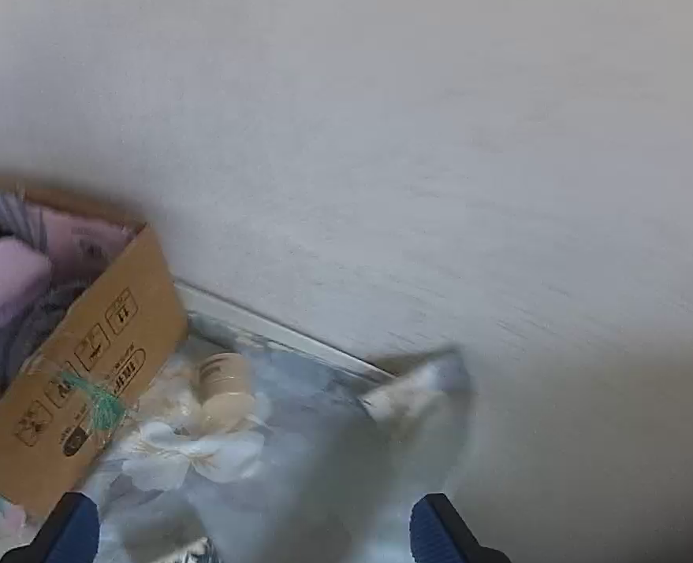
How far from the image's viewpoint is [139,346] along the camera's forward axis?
261 mm

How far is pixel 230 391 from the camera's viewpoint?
275 millimetres

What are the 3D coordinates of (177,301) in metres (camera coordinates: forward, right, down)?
(0.285, -0.104, 0.011)

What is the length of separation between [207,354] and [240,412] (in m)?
0.05

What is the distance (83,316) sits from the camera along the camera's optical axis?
21.6 cm

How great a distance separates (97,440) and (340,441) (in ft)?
0.48

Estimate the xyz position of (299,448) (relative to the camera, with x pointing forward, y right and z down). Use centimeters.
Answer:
(27.3, -2.7, 9.9)

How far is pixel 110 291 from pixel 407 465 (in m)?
0.17

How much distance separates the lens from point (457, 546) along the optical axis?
0.08 meters

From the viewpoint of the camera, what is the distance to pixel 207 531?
0.24 meters

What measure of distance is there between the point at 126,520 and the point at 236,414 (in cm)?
9.4

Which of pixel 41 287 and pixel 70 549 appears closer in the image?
pixel 70 549

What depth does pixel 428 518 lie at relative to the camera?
0.10 meters

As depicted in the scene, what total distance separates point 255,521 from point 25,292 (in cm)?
20.3

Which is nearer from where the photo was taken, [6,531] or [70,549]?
[70,549]

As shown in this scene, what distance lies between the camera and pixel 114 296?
0.23m

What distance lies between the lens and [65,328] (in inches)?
8.13

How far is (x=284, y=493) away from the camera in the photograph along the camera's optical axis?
0.26 meters

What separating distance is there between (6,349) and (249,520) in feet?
0.60

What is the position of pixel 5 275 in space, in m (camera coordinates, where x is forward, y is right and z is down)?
(0.251, -0.213, -0.013)
